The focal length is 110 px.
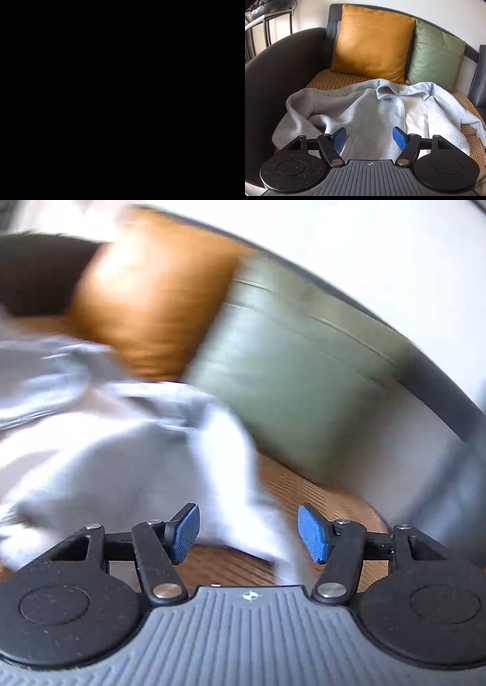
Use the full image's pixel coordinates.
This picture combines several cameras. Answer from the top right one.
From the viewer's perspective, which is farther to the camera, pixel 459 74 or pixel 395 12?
pixel 459 74

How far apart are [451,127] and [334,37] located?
750mm

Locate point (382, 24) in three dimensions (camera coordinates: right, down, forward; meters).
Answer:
(0.062, -0.371, 0.447)

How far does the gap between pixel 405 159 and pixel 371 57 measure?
53.4 centimetres

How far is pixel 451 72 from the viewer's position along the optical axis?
53.8 cm

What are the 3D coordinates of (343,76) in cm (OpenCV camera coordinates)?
(-14.0, -13.4, 58.1)

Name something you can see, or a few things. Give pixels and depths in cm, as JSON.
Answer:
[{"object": "grey zip sweatshirt", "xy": [368, 114], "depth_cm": 36.7}, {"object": "woven seat mat", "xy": [329, 78], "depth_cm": 55.2}]

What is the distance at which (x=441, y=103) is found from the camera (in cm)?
47.4

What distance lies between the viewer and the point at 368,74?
1.938 feet

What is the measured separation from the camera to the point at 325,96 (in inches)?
13.90

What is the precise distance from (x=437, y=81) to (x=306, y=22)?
100.8cm

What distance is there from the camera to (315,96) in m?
0.325

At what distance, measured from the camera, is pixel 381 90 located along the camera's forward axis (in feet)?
1.505

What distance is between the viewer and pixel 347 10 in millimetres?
432

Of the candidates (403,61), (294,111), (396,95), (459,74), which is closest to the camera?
(294,111)

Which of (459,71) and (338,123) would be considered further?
(459,71)

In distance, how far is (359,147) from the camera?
26.8cm

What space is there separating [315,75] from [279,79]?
27.0 cm
